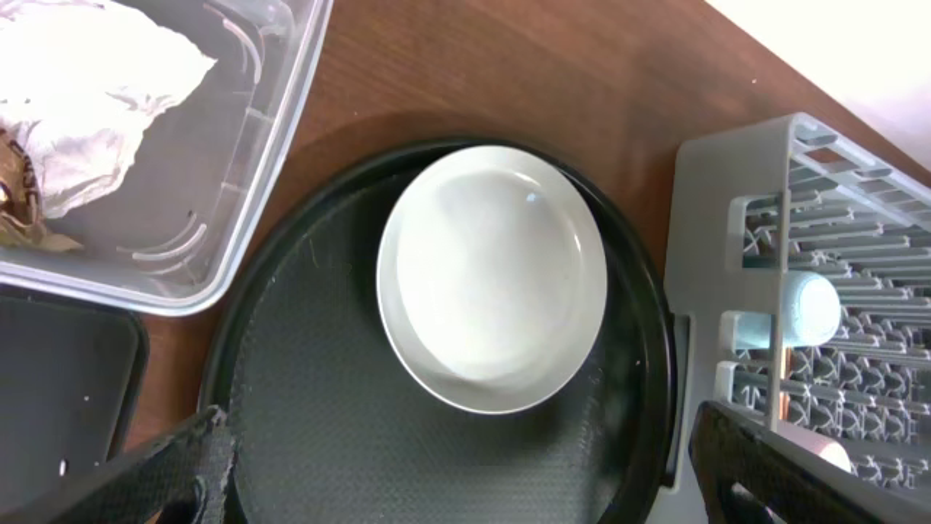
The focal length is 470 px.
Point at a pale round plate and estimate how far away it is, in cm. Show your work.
Pixel: (492, 275)
Opposite edges: (491, 146), (491, 412)
Size in the image = 412 - 146 = 266 px
Actual size ~ 18.9 cm
Distance = focal length * actual size / size in the image = 470 * 18.9 / 266 = 33.4 cm
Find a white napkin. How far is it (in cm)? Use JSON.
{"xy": [98, 67], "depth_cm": 22.3}
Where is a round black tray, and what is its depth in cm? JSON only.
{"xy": [364, 453], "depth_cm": 30.2}
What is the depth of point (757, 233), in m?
0.389
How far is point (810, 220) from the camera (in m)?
0.508
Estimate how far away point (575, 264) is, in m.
0.385
